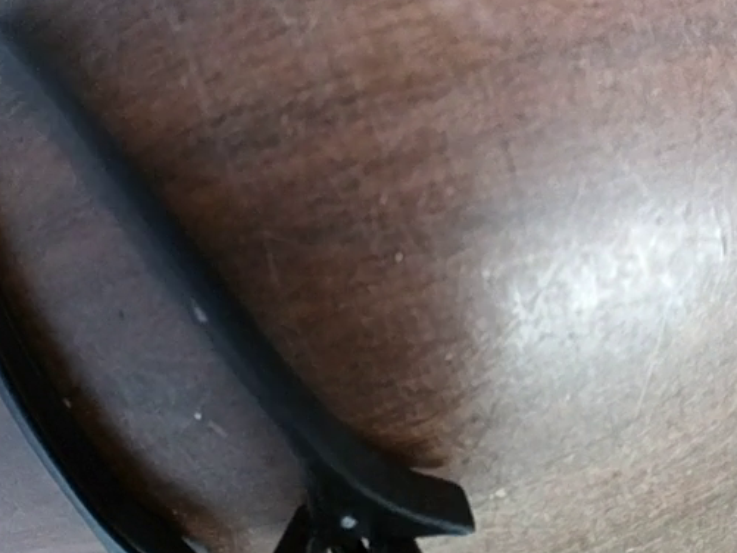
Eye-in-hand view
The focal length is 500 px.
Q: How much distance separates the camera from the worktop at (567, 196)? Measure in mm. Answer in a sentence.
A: The depth of the worktop at (567, 196) is 69 millimetres.
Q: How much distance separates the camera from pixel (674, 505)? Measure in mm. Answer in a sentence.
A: The depth of pixel (674, 505) is 97 millimetres.
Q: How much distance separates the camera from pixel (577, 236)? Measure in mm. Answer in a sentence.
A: The depth of pixel (577, 236) is 71 millimetres.
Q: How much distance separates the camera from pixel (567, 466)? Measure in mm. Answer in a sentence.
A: The depth of pixel (567, 466) is 90 millimetres.
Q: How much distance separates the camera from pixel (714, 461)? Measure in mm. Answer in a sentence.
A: The depth of pixel (714, 461) is 92 millimetres.
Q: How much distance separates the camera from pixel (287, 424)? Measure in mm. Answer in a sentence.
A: The depth of pixel (287, 424) is 80 millimetres.
